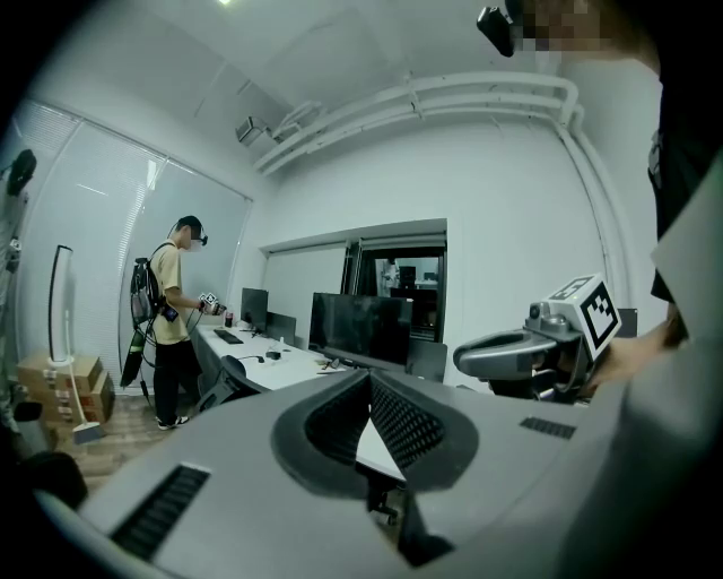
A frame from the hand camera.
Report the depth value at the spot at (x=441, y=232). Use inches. ~45.5 inches.
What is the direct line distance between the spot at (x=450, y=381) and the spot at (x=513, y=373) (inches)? ~35.1 inches.
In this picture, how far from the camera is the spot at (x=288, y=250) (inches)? ~74.6 inches.
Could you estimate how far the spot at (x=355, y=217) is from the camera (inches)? ~52.7 inches.
